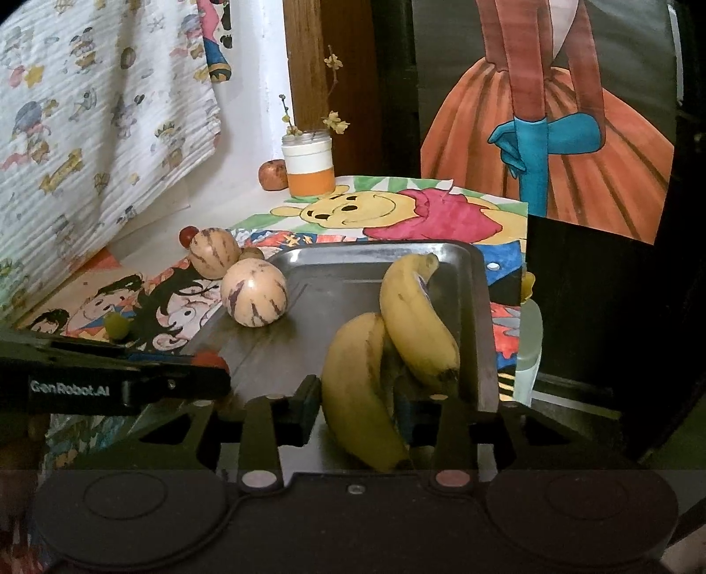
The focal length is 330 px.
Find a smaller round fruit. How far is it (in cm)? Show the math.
Location: (253, 288)
Edges: (254, 258), (254, 326)
Apparent size = 326 - 258 = 68 px
Actual size ~ 4.9 cm
Depth = focal length * actual size / apparent size = 330 * 4.9 / 68 = 23.8 cm
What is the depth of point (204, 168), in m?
0.497
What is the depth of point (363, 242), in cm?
31.8
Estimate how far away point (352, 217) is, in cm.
42.7
